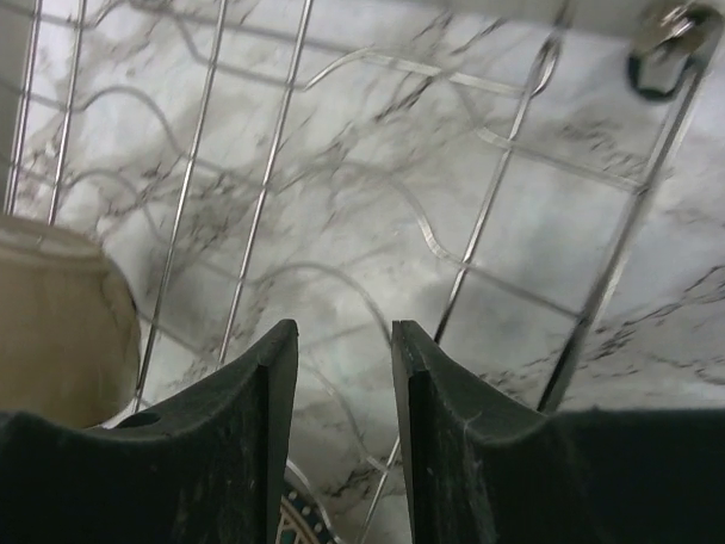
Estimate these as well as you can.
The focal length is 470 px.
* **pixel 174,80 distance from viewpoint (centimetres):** 25
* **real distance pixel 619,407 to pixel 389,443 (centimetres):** 10
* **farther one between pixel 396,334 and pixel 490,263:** pixel 490,263
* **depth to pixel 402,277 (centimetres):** 20
